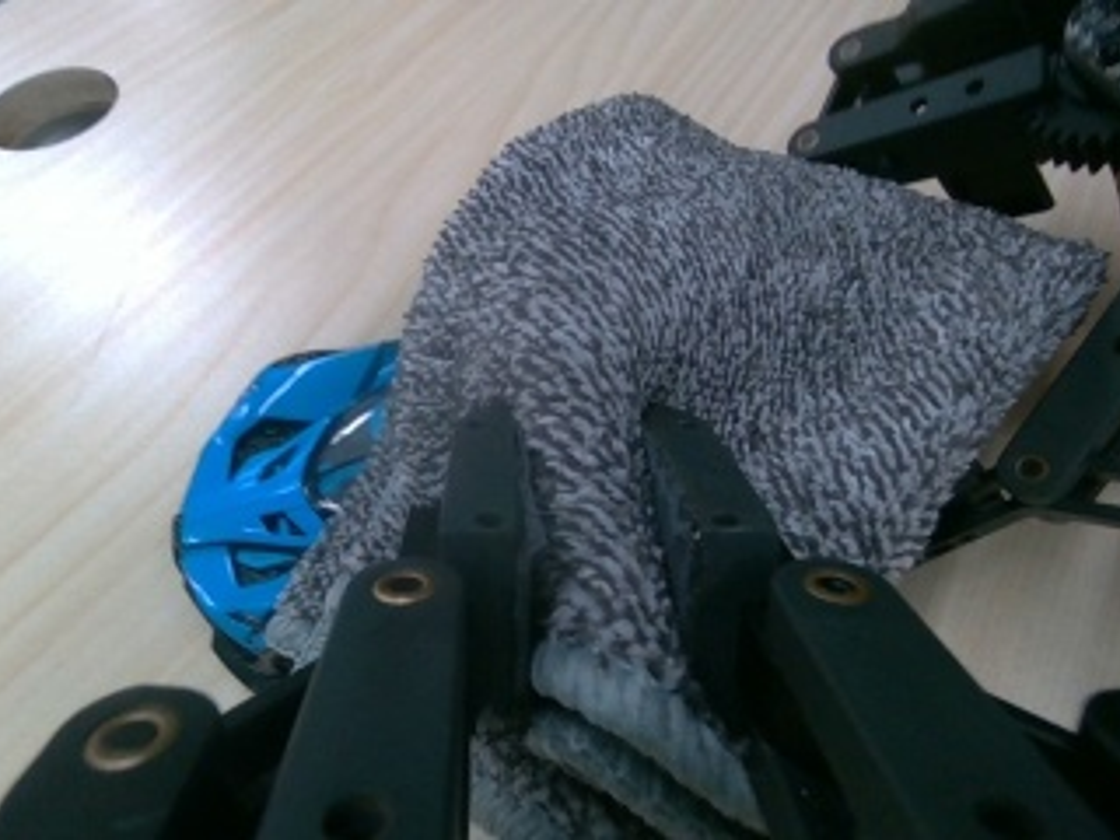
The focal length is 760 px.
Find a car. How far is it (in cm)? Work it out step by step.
Position in the image: (278, 463)
Opposite edges: (208, 622), (333, 352)
Apparent span = sqrt((333 - 208)**2 + (622 - 352)**2) = 298 px
True span ~ 6.2 cm
Distance = focal length * true span / apparent span = 760 * 6.2 / 298 = 15.8 cm
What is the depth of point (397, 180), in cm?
24.1
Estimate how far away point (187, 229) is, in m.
0.23
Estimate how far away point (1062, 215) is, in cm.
21.7
